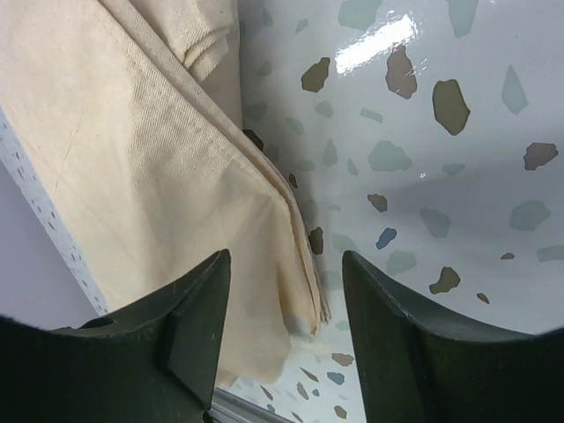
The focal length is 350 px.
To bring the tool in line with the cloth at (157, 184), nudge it left.
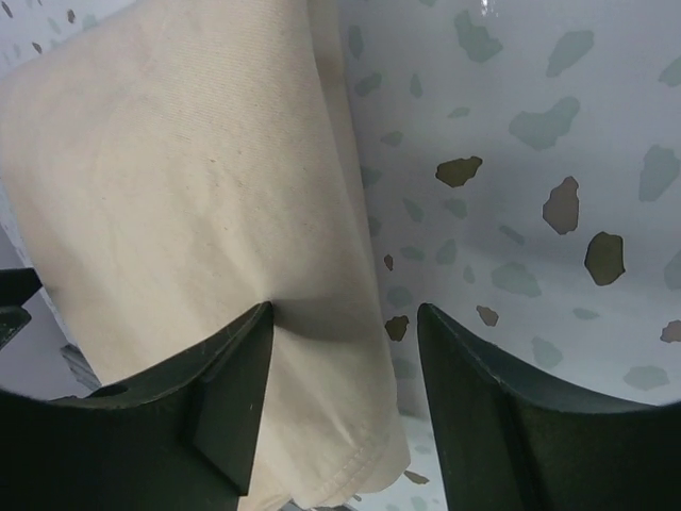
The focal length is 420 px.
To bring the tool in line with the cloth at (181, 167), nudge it left.
